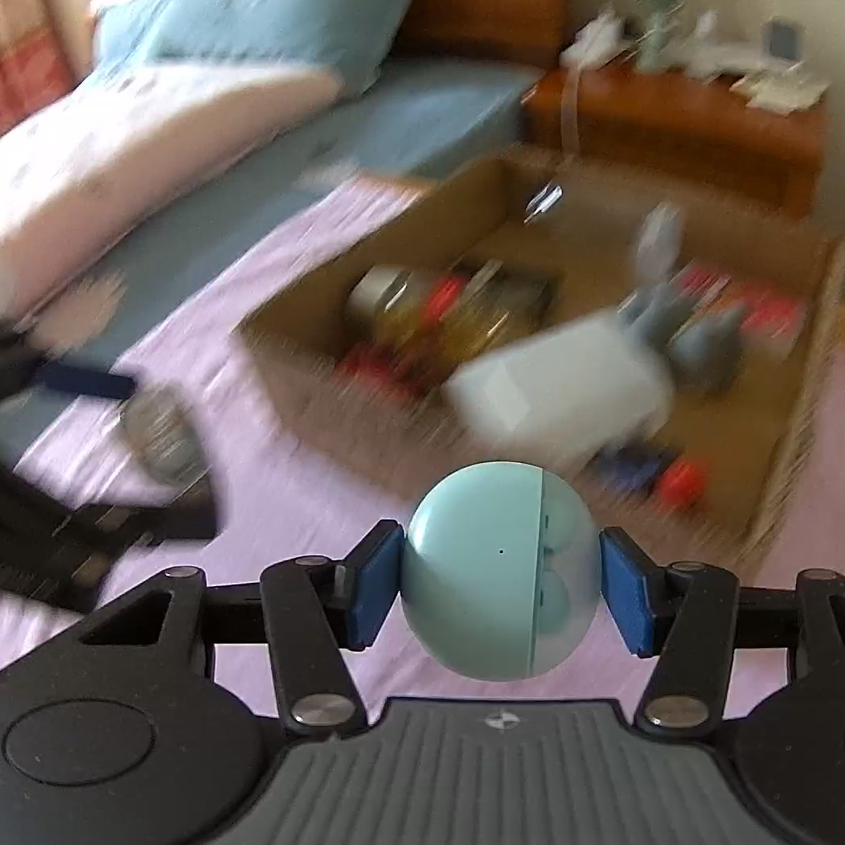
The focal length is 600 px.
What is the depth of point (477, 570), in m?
0.12
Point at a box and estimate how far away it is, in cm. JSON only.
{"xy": [752, 436], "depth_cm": 28.6}
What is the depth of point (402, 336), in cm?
30.7
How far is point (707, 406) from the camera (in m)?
0.30
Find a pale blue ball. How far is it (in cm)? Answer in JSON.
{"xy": [502, 563], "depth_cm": 12.0}
